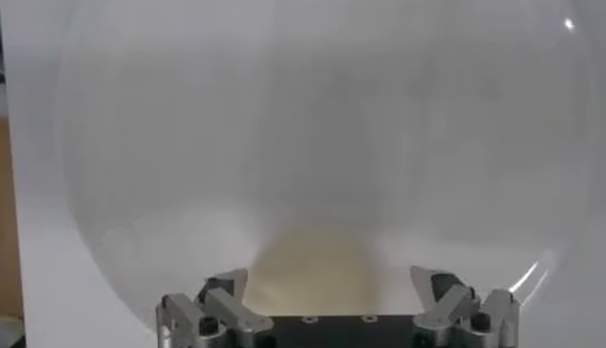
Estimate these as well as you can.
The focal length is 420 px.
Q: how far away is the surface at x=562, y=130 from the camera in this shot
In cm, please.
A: Roughly 25 cm
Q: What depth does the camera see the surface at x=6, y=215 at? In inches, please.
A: Roughly 42 in
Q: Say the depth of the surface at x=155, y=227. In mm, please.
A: Roughly 264 mm
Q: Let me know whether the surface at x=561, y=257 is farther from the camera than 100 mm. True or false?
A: True
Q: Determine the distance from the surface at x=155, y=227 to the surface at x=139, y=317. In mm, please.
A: Roughly 58 mm
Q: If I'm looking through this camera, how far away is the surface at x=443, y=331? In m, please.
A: Roughly 0.14 m
